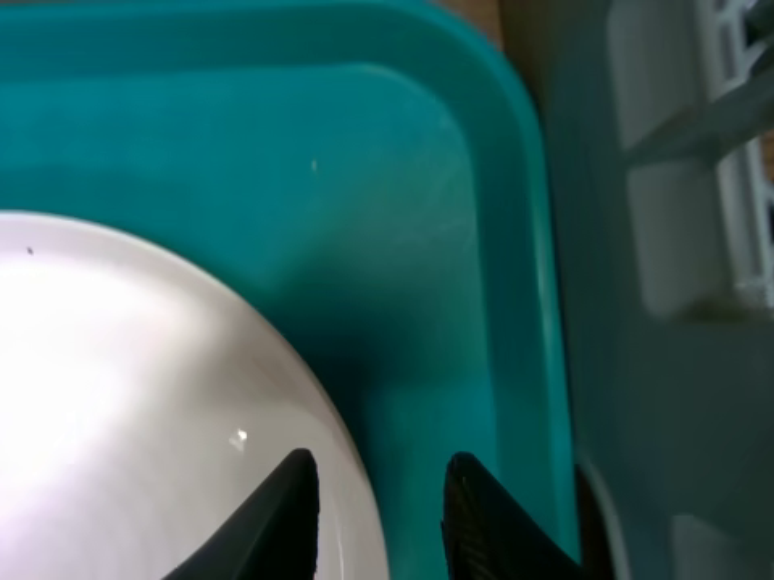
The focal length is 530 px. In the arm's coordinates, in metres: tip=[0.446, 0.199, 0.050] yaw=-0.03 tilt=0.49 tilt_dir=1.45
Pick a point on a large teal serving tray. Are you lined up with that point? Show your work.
Large teal serving tray: pixel (299, 137)
Going straight down, the gripper lands at: (370, 423)
Error right in the picture ≈ -0.021 m
Error up in the picture ≈ 0.081 m
Picture right, in the arm's axes = (cos(yaw), sin(yaw)) = (cos(-0.03), sin(-0.03)) = (1.000, -0.030)
Picture up, in the arm's axes = (-sin(yaw), cos(yaw)) = (0.030, 1.000)
Move = error right × picture right + error up × picture up = -0.021 × (1.000, -0.030) + 0.081 × (0.030, 1.000) = (-0.019, 0.082) m
Target = tip + move = (0.446, 0.199) + (-0.019, 0.082) = (0.427, 0.281) m
Length of the move = √((-0.019)² + 0.082²) = 0.084 m
Lined up (within 0.02 m)? 0.084 ≥ 0.02, so no
